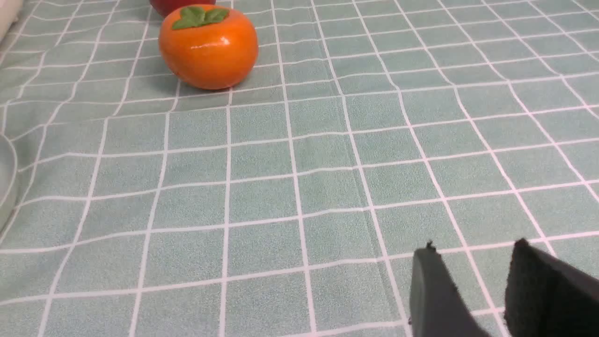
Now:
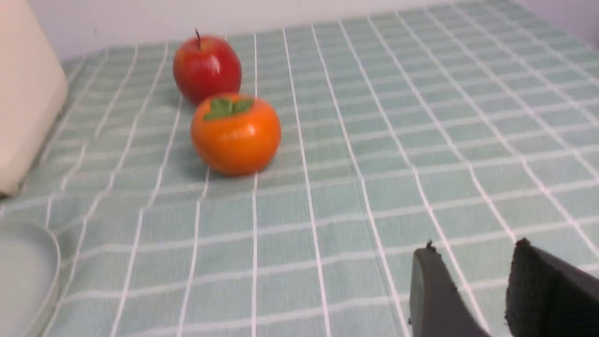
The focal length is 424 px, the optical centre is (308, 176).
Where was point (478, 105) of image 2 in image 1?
[467, 30]
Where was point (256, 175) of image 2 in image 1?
[231, 90]
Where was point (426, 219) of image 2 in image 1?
[406, 136]
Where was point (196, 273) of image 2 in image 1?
[166, 181]
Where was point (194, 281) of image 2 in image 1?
[163, 189]
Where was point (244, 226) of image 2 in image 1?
[216, 138]
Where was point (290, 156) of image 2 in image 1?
[267, 73]
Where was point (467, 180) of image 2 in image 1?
[451, 101]
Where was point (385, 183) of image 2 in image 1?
[367, 102]
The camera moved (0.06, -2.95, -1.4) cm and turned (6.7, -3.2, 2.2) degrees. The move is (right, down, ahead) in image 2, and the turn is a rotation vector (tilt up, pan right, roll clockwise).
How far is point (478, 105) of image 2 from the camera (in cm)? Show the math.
In image 1: (467, 30)
Lens distortion: small
Without the rotation = (467, 30) rotated by (-6.7, 3.2, -2.2) degrees = (484, 75)
Disparity in y = 75 − 105 = -30 px
Pixels from centre = 75 − 176 = -101 px
Depth = (focal length × move down − pixels from centre × move ahead) / disparity = (424 × (-2.95) − (-101) × (-1.4)) / (-30) = (-1250.8 − 141.4) / (-30) = -1392.2 / (-30) = 46.4 cm
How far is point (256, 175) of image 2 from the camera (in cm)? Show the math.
In image 1: (231, 90)
Lens distortion: small
Without the rotation = (231, 90) rotated by (-6.7, 3.2, -2.2) degrees = (254, 144)
Disparity in y = 144 − 175 = -31 px
Pixels from centre = 144 − 176 = -32 px
Depth = (focal length × move down − pixels from centre × move ahead) / disparity = (424 × (-2.95) − (-32) × (-1.4)) / (-31) = (-1250.8 − 44.8) / (-31) = -1295.6 / (-31) = 41.8 cm
